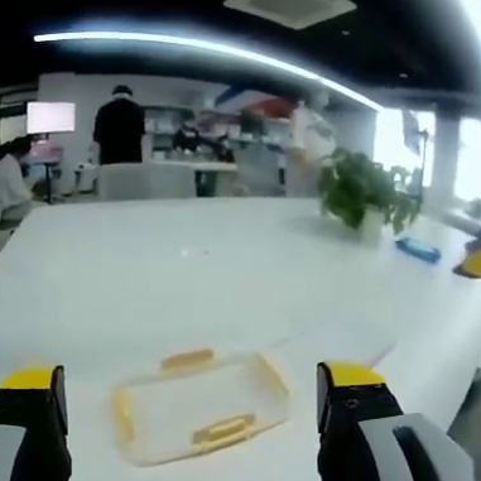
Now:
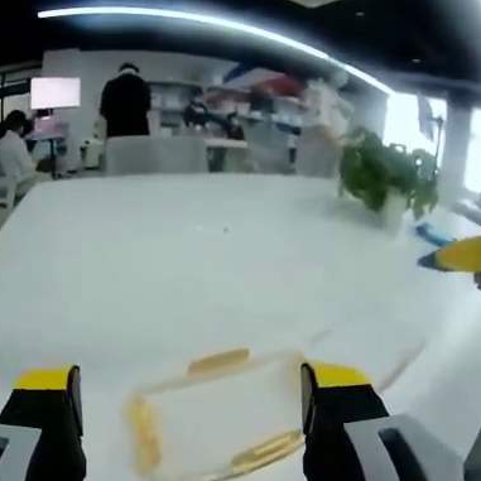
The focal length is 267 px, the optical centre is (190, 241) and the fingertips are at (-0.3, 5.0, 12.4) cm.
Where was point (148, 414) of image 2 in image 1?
[125, 401]
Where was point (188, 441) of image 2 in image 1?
[159, 423]
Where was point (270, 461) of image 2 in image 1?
[229, 442]
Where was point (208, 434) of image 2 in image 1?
[176, 418]
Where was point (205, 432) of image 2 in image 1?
[173, 416]
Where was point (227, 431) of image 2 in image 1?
[193, 415]
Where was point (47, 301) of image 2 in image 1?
[45, 312]
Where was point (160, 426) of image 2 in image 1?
[136, 410]
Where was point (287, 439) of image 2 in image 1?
[241, 422]
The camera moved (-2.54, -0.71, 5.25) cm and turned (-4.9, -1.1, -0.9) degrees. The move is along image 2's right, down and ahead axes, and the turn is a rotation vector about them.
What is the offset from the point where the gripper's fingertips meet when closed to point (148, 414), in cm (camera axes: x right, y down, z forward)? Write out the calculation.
Same point in image 1: (125, 401)
Lens distortion: noticeable, but triangulation still works here
With the camera's turn undone = (125, 401) rotated by (4.9, 1.1, 0.9) degrees = (131, 370)
Parallax in y = 370 - 414 = -44 px
Pixels from centre = 370 - 241 = 129 px
Depth = (focal length × move down - pixels from centre × move ahead) / parallax = (267 × (-0.71) - 129 × 5.25) / (-44) = (-189.57 - 677.25) / (-44) = -866.82 / (-44) = 19.7 cm
Right of the camera ≈ -3.7 cm
Down from the camera ≈ 15.2 cm
Offset = (right, down, depth) - fingertips = (-3.7, 15.2, 19.7) - (-0.3, 5.0, 12.4) = (-3.4, 10.2, 7.3) cm
If I closed now, would that point be between the fingertips? no
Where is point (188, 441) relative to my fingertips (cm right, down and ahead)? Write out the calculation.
Same point in image 1: (159, 423)
Lens distortion: too large to triangulate
Depth ≈ 16.9 cm
Right of the camera ≈ -0.1 cm
Down from the camera ≈ 16.0 cm
Offset = (right, down, depth) - fingertips = (-0.1, 16.0, 16.9) - (-0.3, 5.0, 12.4) = (0.2, 11.0, 4.5) cm
If I closed now, would that point be between the fingertips? no
